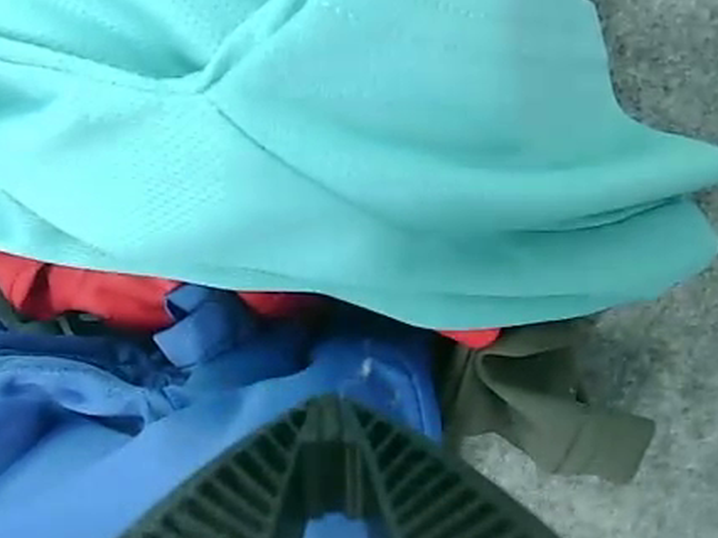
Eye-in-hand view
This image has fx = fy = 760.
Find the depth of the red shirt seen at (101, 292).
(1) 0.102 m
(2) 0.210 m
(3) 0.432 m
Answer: 2
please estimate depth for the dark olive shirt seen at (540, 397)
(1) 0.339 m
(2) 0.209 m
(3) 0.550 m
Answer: 2
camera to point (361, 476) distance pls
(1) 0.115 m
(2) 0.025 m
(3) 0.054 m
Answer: 1
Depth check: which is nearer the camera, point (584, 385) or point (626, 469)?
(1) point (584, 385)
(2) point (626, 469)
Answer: 2
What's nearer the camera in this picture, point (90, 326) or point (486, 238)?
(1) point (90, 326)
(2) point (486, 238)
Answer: 2
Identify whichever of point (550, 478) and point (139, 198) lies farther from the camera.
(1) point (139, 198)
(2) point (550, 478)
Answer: 2
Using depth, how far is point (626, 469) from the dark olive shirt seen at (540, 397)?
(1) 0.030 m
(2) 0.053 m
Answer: 1
